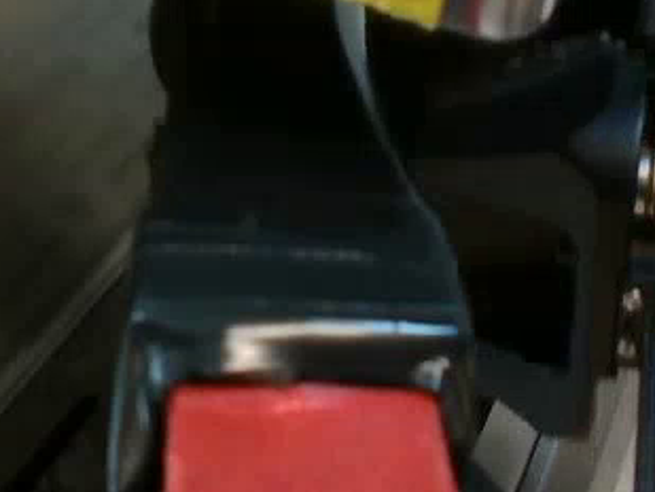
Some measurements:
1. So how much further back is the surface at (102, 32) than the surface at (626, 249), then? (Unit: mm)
approximately 103 mm
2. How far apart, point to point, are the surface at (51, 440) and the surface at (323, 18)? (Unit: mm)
approximately 183 mm
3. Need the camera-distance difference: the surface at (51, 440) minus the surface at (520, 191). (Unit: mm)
approximately 95 mm
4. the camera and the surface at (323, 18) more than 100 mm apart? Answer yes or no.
yes
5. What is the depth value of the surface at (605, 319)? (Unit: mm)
approximately 185 mm
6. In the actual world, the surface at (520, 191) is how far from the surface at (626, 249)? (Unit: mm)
approximately 17 mm
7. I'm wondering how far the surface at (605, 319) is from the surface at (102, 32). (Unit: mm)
approximately 145 mm
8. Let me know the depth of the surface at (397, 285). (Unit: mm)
approximately 92 mm
